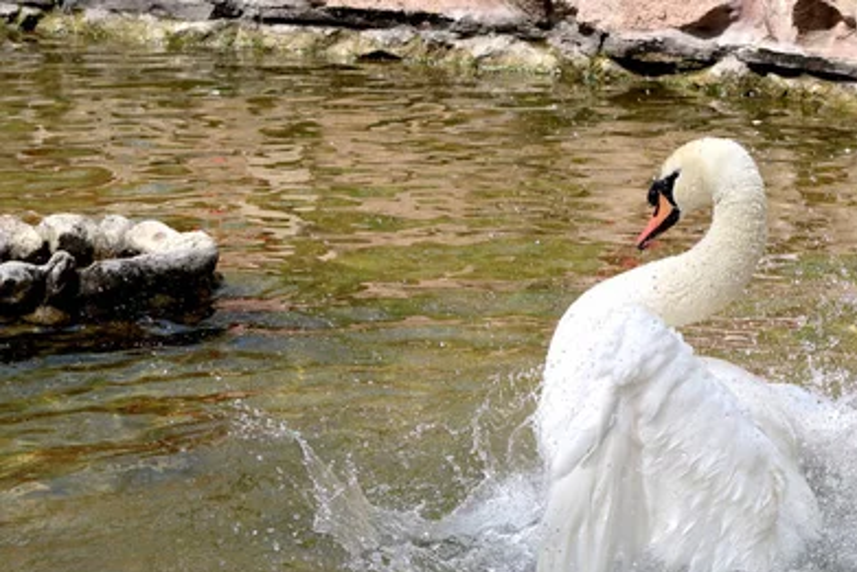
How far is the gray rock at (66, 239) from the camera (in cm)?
1257.8
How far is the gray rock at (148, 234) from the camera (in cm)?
1288.3
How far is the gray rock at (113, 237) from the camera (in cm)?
1281.2
